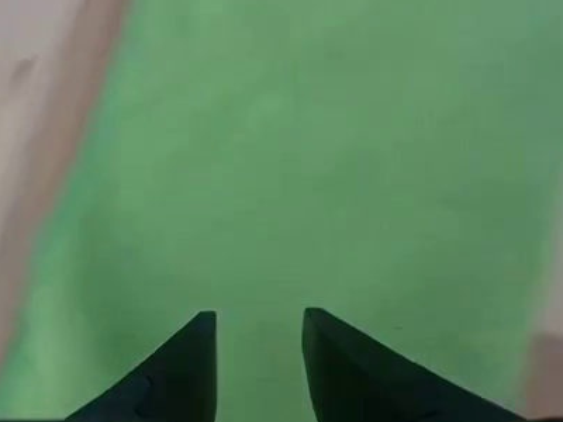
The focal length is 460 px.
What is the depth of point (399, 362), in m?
0.08
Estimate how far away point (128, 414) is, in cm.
5.9
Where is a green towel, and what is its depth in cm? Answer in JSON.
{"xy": [328, 156], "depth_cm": 15.5}
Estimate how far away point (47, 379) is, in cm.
15.6
